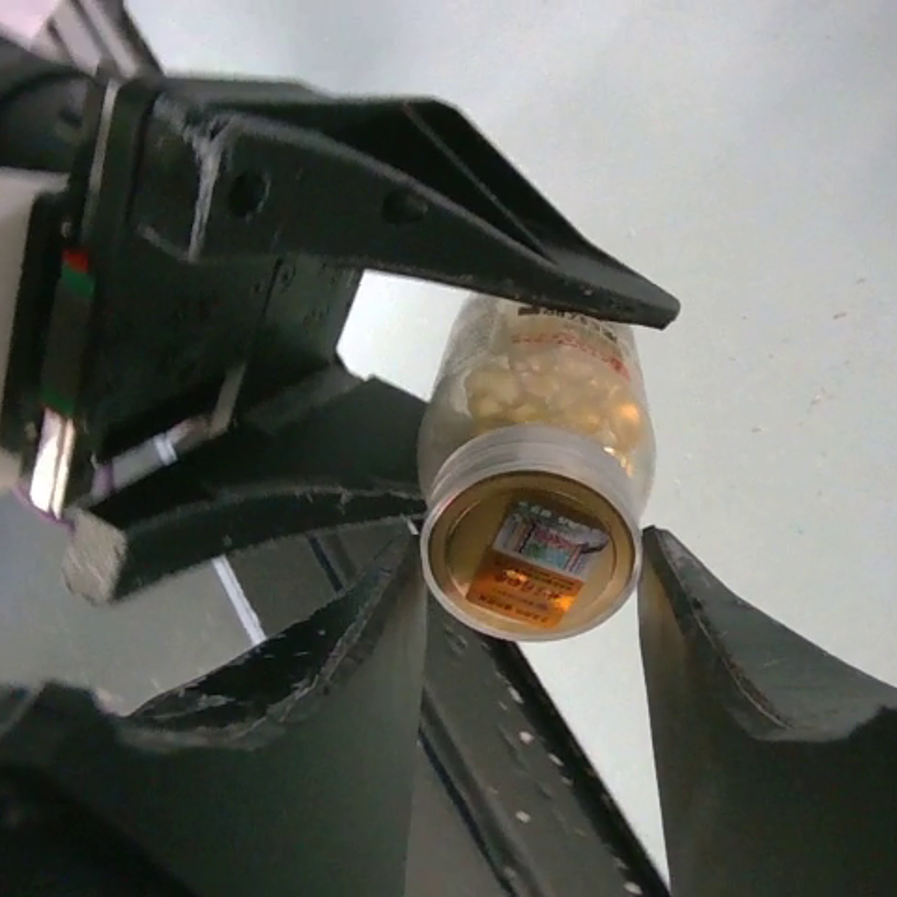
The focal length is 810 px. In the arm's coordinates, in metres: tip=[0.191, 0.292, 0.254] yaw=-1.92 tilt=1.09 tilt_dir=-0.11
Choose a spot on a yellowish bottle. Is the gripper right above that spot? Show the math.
Yellowish bottle: pixel (535, 440)
Spot straight below the gripper: (536, 544)
Error right in the picture ≈ 0.006 m
Error up in the picture ≈ 0.017 m
Picture right, in the arm's axes = (cos(yaw), sin(yaw)) = (cos(-1.92), sin(-1.92)) = (-0.342, -0.940)
Picture up, in the arm's axes = (-sin(yaw), cos(yaw)) = (0.940, -0.342)
Move = error right × picture right + error up × picture up = 0.006 × (-0.342, -0.940) + 0.017 × (0.940, -0.342) = (0.014, -0.011) m
New position = tip + move = (0.191, 0.292) + (0.014, -0.011) = (0.205, 0.281) m
Length of the move = √(0.014² + (-0.011)²) = 0.018 m
Lined up (within 0.02 m)? 0.018 < 0.02, so yes
